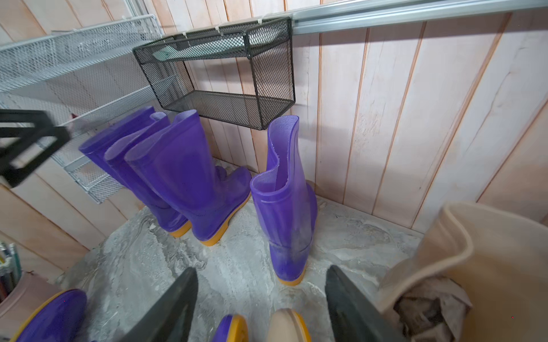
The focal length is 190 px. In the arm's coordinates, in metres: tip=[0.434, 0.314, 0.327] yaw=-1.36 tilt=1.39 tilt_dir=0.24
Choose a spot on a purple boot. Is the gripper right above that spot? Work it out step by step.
Purple boot: at (284, 197)
Going straight down, the gripper lands: below the image
Gap right in the image ≈ 0.011 m
Gap up in the image ≈ 0.094 m
Image right, in the arm's axes = (cos(yaw), sin(yaw)) = (cos(-1.36), sin(-1.36)) = (0.209, -0.978)
Image up, in the arm's axes = (-sin(yaw), cos(yaw)) = (0.978, 0.209)
Move = gap right × image right + gap up × image up = 0.011 × (0.209, -0.978) + 0.094 × (0.978, 0.209) = (0.094, 0.009) m
Target = tip + move = (0.434, 0.314) + (0.094, 0.009) = (0.528, 0.323) m
Distance to move = √(0.094² + 0.009²) = 0.094 m
Lined up (within 0.02 m)? 0.094 ≥ 0.02, so no
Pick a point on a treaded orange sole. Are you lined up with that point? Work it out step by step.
Treaded orange sole: at (214, 240)
Going straight down, the gripper lands: below the image
Gap right in the image ≈ -0.181 m
Gap up in the image ≈ 0.229 m
Image right, in the arm's axes = (cos(yaw), sin(yaw)) = (cos(-1.36), sin(-1.36)) = (0.209, -0.978)
Image up, in the arm's axes = (-sin(yaw), cos(yaw)) = (0.978, 0.209)
Move = gap right × image right + gap up × image up = -0.181 × (0.209, -0.978) + 0.229 × (0.978, 0.209) = (0.186, 0.225) m
Target = tip + move = (0.434, 0.314) + (0.186, 0.225) = (0.620, 0.539) m
Distance to move = √(0.186² + 0.225²) = 0.292 m
Lined up (within 0.02 m)? 0.292 ≥ 0.02, so no
